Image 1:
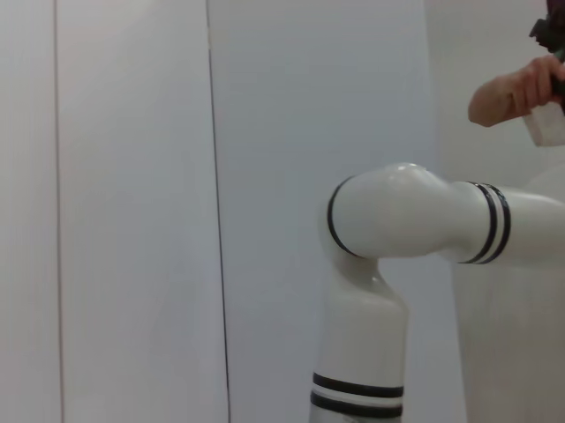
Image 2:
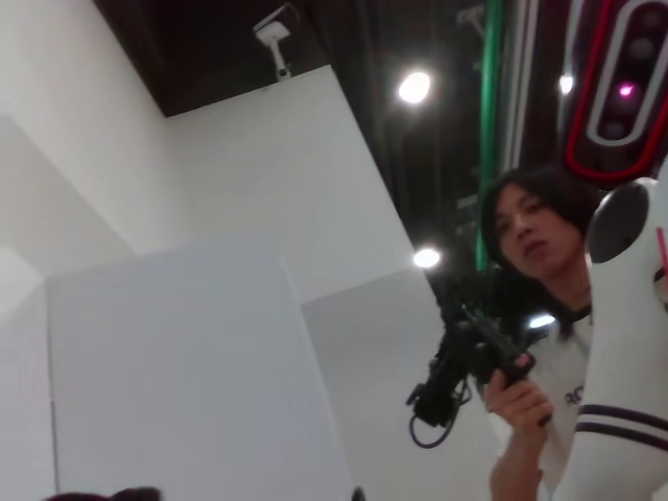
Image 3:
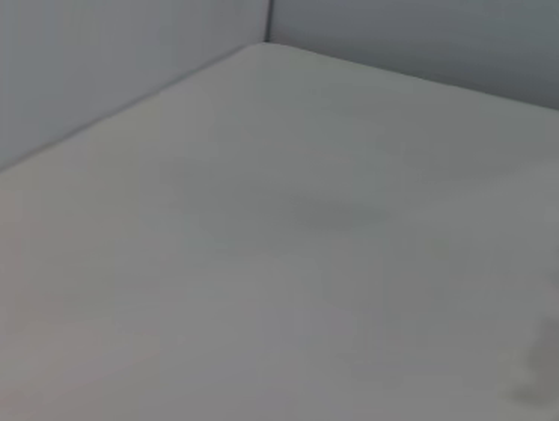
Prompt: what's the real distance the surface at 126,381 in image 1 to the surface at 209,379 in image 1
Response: 211 millimeters

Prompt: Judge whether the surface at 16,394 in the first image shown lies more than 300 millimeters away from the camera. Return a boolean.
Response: true

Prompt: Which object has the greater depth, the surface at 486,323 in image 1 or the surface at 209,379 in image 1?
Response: the surface at 486,323 in image 1

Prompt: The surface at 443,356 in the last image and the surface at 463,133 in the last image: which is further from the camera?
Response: the surface at 463,133 in the last image

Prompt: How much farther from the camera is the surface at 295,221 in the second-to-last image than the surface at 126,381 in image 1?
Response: 1641 millimeters

